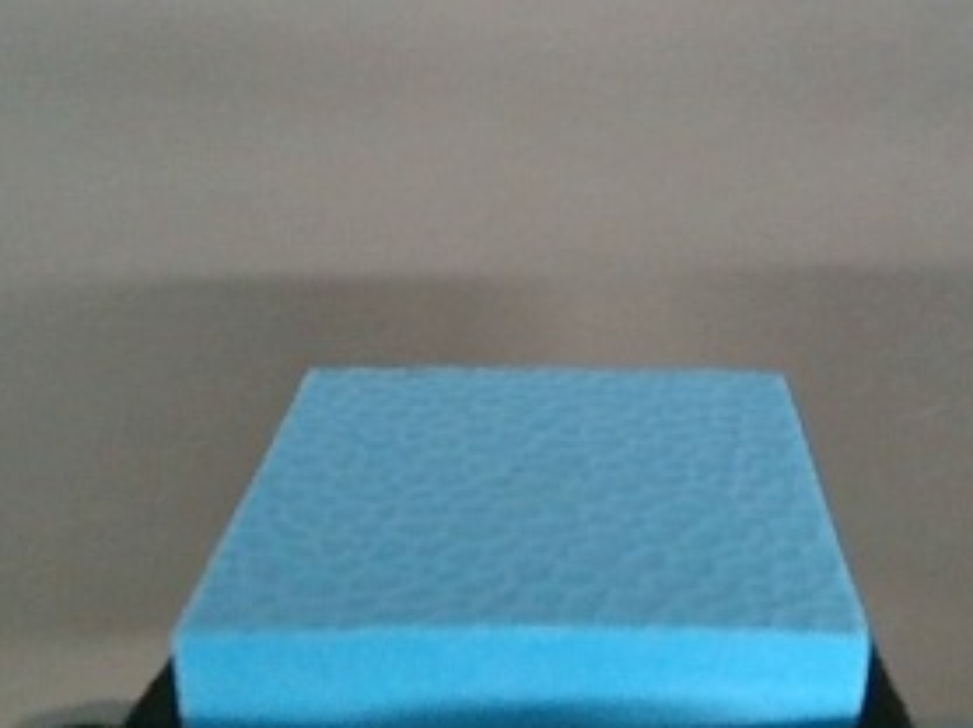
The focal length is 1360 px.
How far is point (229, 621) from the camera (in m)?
0.121
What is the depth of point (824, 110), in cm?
25.6
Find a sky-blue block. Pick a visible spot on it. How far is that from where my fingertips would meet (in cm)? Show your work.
Where the fingertips would meet: pixel (541, 692), depth ≈ 16.4 cm
Sky-blue block: pixel (526, 645), depth ≈ 12.3 cm
Ahead = object depth − fingertip depth = 12.3 − 16.4 = -4.1 cm
Right of the fingertips ≈ 0.1 cm
Down from the fingertips ≈ -2.0 cm
Total distance = √(ahead² + right² + down²) = √((-4.1)² + 0.1² + (-2.0)²) = 4.6 cm
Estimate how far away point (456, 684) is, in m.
0.123
